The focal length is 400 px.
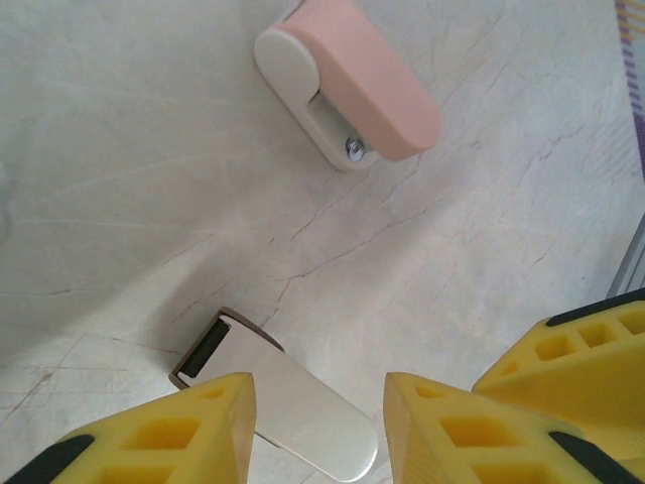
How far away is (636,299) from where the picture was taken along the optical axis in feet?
0.385

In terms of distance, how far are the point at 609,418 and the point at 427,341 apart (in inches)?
4.08

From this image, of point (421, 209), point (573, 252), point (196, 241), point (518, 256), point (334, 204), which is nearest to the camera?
point (196, 241)

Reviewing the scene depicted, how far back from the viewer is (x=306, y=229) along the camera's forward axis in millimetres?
159

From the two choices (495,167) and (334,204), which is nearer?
(334,204)

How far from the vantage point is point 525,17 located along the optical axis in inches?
10.05

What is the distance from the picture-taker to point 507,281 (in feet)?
0.839

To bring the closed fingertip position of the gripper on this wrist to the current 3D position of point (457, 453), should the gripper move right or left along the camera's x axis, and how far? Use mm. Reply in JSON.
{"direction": "right", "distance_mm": 20}

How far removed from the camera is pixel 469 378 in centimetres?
23.4

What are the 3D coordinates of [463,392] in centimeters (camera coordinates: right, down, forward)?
(2.9, 2.9, 7.7)

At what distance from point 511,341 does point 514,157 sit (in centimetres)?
12.1

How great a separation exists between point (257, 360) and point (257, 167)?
68 mm

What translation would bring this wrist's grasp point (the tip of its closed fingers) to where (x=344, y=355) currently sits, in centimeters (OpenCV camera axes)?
(1.1, 1.4, 8.1)

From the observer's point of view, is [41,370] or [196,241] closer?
[41,370]

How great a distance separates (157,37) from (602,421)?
0.171 metres

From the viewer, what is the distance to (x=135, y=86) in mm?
118

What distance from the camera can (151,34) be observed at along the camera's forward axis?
0.120m

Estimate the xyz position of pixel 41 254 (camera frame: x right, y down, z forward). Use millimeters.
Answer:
(-74, 3, 106)

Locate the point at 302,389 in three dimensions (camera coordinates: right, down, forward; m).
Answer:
(-0.004, 0.044, 0.118)

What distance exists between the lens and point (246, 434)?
0.083 m

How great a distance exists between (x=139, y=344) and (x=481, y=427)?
0.326 ft

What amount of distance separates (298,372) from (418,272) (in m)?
0.104

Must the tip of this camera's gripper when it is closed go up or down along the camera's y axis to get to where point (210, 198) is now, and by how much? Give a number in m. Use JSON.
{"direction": "up", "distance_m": 0.050}

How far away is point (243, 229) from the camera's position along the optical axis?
142 mm

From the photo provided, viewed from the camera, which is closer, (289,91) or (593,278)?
(289,91)

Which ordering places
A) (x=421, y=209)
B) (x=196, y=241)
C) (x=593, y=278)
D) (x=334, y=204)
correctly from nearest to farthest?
(x=196, y=241) → (x=334, y=204) → (x=421, y=209) → (x=593, y=278)

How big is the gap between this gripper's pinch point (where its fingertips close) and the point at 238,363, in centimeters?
3.1
